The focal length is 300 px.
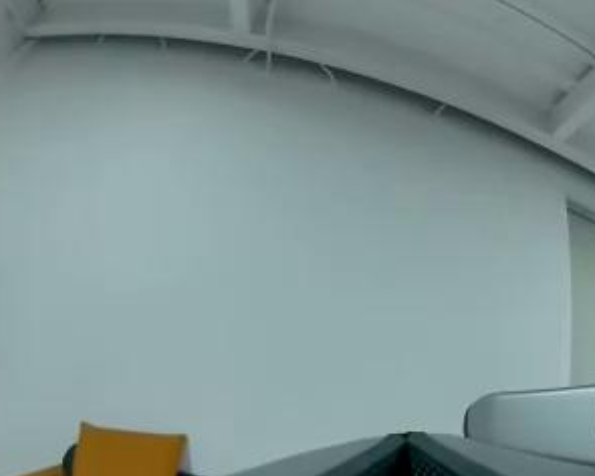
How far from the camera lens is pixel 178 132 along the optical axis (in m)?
1.634

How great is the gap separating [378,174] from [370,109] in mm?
466

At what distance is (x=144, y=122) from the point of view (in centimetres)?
166.6

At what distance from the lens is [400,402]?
1111 millimetres

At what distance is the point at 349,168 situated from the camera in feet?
5.128

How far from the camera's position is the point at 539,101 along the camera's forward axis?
144.3 cm

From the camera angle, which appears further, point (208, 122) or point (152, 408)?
point (208, 122)

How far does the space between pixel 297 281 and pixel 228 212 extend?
445 millimetres

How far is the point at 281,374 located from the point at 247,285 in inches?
15.39

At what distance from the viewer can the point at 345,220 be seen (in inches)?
56.87

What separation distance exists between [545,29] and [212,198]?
1.851 metres

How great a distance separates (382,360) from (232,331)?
629mm

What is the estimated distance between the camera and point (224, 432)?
3.508ft

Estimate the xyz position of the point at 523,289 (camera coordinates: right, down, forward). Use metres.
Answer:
(1.195, 0.254, 1.319)

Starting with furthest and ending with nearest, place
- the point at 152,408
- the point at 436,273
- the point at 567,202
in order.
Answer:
the point at 567,202 → the point at 436,273 → the point at 152,408

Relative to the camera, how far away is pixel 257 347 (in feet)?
3.963

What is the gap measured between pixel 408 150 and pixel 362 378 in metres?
1.239

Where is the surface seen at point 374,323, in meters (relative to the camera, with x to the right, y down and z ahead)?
(0.319, 0.369, 1.253)

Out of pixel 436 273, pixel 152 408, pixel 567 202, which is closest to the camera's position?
pixel 152 408

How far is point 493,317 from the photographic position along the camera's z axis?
1.259 m

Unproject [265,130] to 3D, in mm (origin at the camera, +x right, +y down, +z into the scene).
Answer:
(-181, -561, 1644)

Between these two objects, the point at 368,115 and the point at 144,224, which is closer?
the point at 144,224
